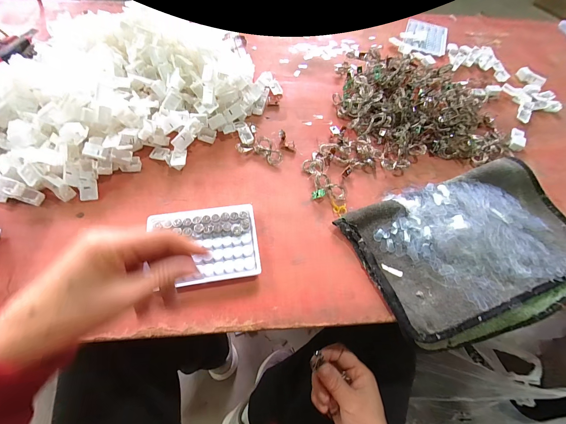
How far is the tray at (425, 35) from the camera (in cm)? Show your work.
Endpoints: (404, 32), (446, 43)
Actual size ≈ 9.9 cm
Size in the image = √((446 − 404)² + (43 − 32)²) = 43 px
Focal length ≈ 260 px
Depth = focal length × actual size ÷ size in the image = 260 × 9.9 ÷ 43 = 59.9 cm
